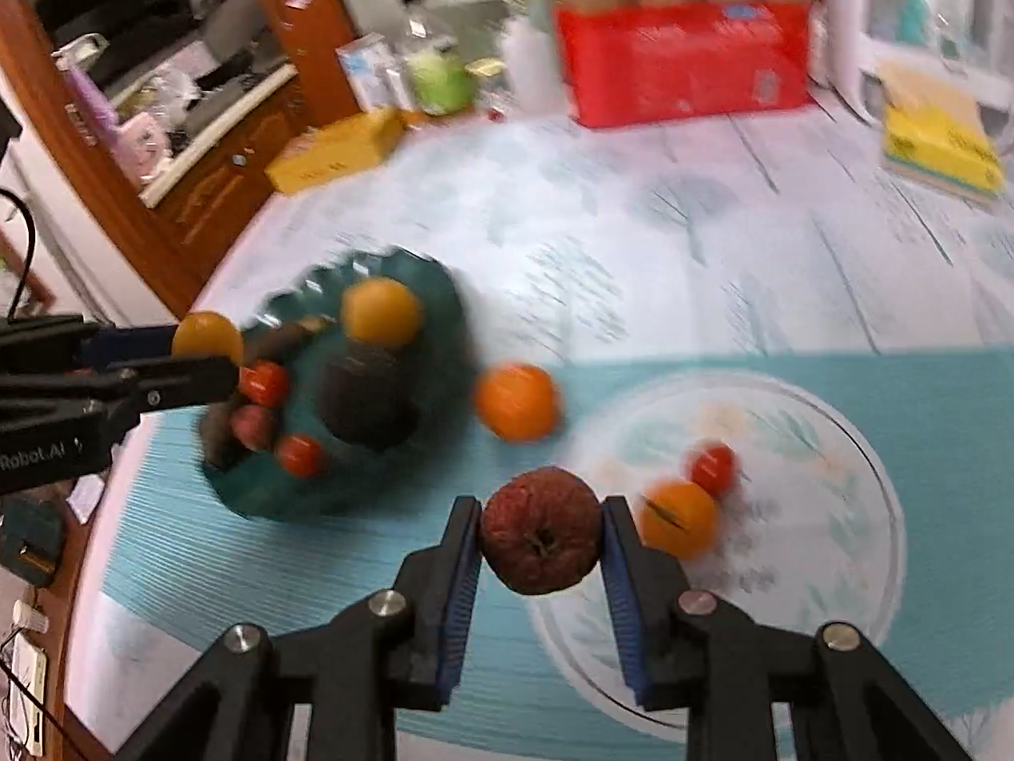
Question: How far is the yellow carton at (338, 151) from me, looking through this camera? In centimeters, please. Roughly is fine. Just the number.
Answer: 54

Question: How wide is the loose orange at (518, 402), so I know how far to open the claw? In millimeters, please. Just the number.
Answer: 48

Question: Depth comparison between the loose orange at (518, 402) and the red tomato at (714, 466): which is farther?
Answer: loose orange

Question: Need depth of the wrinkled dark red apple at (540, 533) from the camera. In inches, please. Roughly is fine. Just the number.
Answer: 4

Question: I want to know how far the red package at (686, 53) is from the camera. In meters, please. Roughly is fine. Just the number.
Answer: 0.39

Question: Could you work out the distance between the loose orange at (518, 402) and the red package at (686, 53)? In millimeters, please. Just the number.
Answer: 398

